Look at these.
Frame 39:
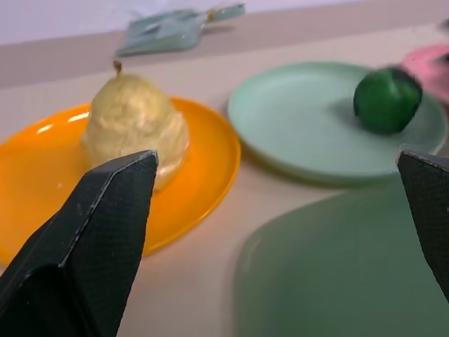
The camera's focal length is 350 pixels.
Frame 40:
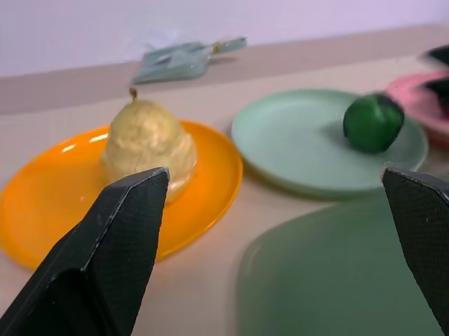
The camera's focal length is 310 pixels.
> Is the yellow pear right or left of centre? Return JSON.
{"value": "left"}
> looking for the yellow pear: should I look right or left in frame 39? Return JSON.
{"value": "left"}
